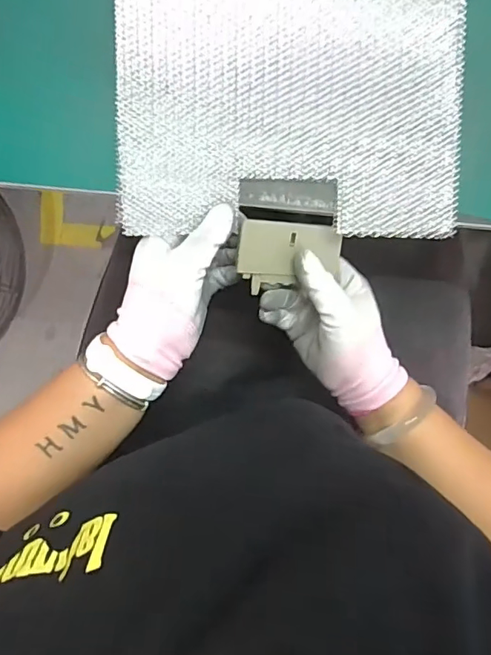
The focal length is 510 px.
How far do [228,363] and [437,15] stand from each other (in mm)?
337

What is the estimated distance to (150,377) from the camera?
1.254 ft

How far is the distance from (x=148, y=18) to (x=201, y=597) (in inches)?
14.41

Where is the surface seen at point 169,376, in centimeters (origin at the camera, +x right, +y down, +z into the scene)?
(-5.9, 3.8, 39.5)

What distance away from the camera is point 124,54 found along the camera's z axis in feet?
1.18

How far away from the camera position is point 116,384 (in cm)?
37.0

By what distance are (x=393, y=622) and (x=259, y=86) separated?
0.34 meters

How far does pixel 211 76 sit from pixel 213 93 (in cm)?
1.2

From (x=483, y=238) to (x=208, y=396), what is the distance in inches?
33.93

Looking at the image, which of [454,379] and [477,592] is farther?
[454,379]

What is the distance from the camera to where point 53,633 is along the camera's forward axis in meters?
0.21

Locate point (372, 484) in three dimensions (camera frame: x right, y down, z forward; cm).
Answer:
(7.6, 9.3, 30.2)

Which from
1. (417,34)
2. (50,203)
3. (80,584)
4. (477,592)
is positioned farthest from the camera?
(50,203)

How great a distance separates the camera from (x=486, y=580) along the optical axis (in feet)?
0.86

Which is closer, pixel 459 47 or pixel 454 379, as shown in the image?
pixel 459 47

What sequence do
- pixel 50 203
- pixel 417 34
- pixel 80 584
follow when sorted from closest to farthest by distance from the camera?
pixel 80 584 → pixel 417 34 → pixel 50 203

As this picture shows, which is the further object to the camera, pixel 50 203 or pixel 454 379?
pixel 50 203

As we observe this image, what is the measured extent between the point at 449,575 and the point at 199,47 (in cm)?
36.8

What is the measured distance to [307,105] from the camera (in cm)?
37.4

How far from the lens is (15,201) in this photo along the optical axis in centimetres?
102.2

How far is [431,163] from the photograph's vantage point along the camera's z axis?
380mm

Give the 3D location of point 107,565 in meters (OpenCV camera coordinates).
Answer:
(-0.064, 0.110, 0.234)

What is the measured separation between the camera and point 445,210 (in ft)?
1.24
